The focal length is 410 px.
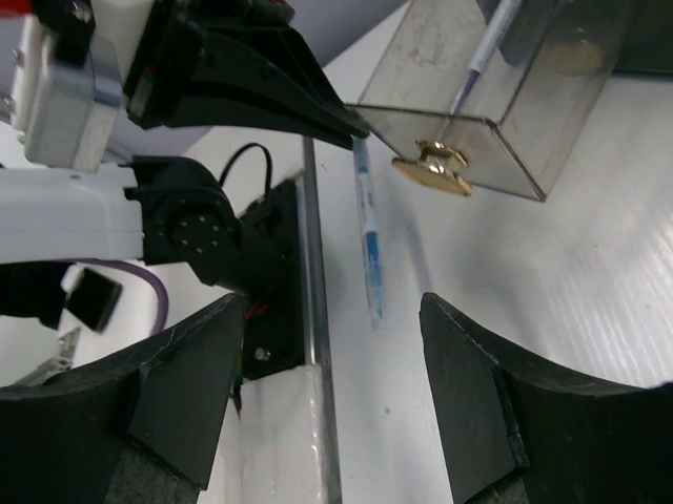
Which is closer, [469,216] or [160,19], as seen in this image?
[160,19]

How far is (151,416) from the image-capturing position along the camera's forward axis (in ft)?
0.259

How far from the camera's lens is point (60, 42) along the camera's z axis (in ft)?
0.436

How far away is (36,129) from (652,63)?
31.4 centimetres

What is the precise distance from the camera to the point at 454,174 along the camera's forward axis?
17.9cm

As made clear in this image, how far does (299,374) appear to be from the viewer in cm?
33.6

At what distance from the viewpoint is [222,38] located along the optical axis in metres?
0.177

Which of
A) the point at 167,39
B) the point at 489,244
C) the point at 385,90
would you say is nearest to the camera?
the point at 167,39

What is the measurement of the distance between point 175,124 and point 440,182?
12.9cm

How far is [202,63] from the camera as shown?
179 millimetres

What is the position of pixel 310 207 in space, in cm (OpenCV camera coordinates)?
(-3.4, -4.3, 41.6)

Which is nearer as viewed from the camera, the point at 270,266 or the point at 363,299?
the point at 363,299

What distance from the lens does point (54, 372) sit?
628mm

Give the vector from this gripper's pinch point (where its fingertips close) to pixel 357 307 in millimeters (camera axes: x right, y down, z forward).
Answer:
(15, 28, 184)

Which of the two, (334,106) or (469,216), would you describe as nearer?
(334,106)

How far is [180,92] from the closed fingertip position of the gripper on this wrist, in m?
0.122

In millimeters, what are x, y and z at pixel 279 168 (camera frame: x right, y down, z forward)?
(-75, -93, 473)

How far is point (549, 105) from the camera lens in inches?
6.36

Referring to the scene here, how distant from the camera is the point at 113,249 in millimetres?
283

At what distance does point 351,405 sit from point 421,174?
189 mm

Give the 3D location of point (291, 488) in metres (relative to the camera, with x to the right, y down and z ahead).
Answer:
(-0.039, 0.174, 0.299)

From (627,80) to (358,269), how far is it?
0.228 m

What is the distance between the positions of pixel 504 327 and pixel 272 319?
0.657 feet

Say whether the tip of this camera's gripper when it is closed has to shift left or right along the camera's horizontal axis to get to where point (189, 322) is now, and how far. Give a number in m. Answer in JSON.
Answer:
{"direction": "left", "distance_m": 0.037}

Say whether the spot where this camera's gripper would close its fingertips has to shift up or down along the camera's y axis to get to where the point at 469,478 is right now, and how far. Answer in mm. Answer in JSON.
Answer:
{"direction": "down", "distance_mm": 31}

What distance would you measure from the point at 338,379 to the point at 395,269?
9.6cm

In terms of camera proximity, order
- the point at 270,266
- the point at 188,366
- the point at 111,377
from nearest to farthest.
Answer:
the point at 111,377
the point at 188,366
the point at 270,266
